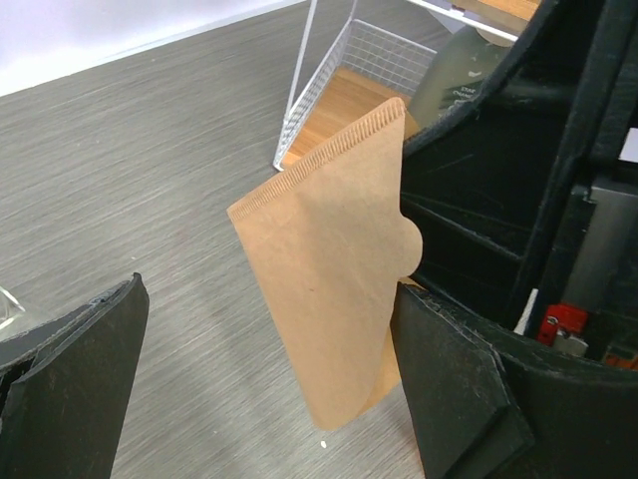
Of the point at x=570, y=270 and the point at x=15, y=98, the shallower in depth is the point at x=570, y=270.
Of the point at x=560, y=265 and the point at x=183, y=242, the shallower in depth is the point at x=560, y=265.
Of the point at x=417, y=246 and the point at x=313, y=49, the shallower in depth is the point at x=417, y=246.
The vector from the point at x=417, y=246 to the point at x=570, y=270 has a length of 44 mm.
